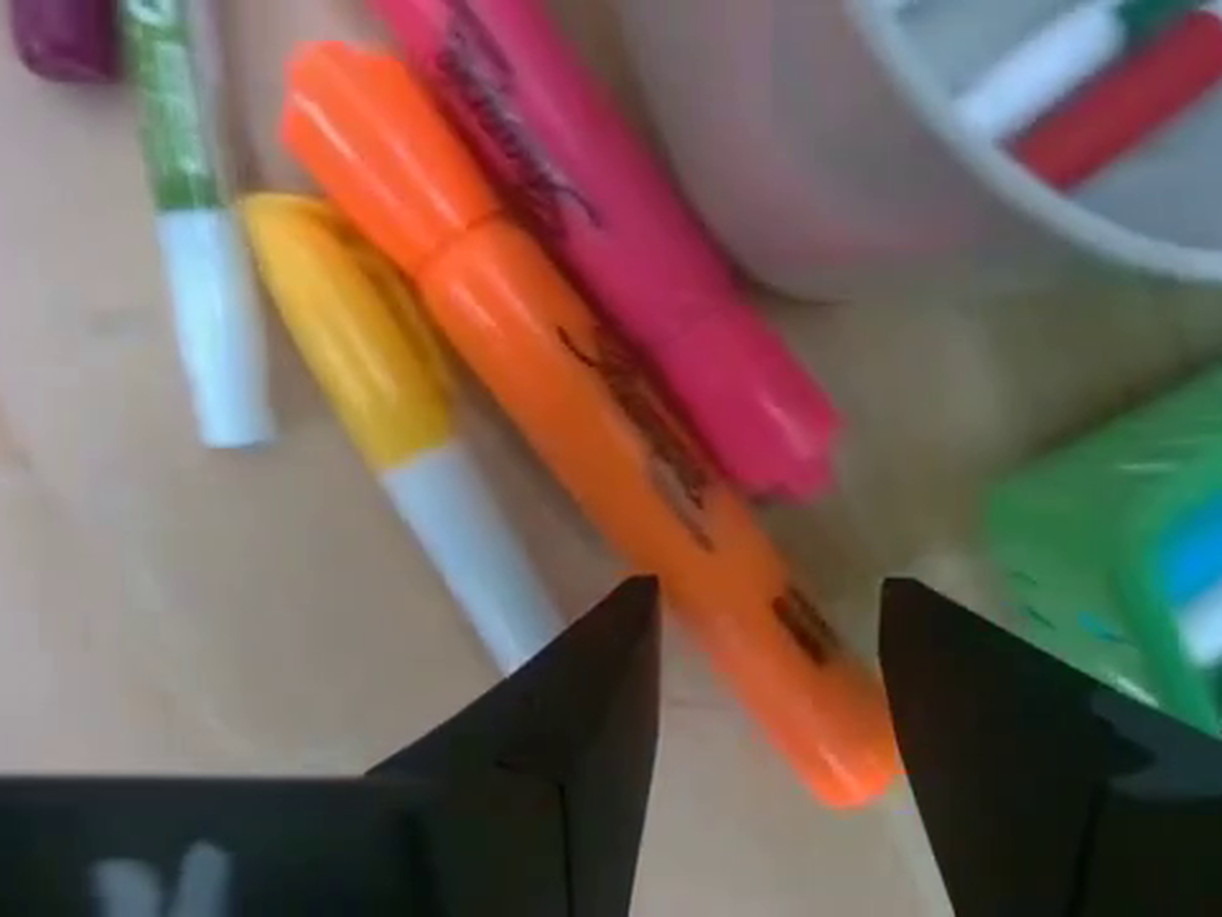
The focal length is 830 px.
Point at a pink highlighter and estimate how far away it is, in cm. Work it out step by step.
Pixel: (614, 243)
Endpoints: (568, 267), (674, 188)
Size in pixels = √((674 − 568)² + (267 − 188)²) = 132 px
True size ≈ 1.7 cm
Distance from the camera = focal length × true size / size in pixels = 830 × 1.7 / 132 = 10.7 cm
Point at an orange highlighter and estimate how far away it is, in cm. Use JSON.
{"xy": [614, 406], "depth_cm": 10.6}
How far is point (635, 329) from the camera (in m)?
0.108
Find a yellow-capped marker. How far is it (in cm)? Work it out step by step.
Pixel: (395, 419)
Endpoints: (354, 447), (455, 388)
Size in pixels = √((455 − 354)² + (447 − 388)²) = 117 px
True size ≈ 1.5 cm
Distance from the camera = focal length × true size / size in pixels = 830 × 1.5 / 117 = 10.6 cm
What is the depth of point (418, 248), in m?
0.102
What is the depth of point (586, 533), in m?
0.121
